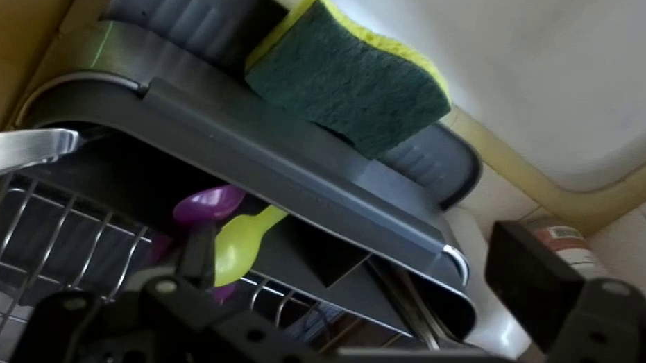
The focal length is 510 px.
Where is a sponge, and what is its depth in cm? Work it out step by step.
Location: (346, 78)
Opposite edges: (272, 30), (421, 129)
Apparent span = √((421 - 272)² + (129 - 30)²) = 179 px
True span ≈ 11.6 cm
Distance from the camera = focal length × true span / apparent span = 510 × 11.6 / 179 = 33.1 cm
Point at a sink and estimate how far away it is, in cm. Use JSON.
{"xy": [568, 35], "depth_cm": 55.9}
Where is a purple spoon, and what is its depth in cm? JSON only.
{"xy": [211, 204], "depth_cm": 25.3}
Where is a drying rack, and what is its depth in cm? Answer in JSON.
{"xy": [235, 140], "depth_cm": 27.6}
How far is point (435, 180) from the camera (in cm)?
40.4
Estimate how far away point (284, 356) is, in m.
0.09
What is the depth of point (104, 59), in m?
0.26
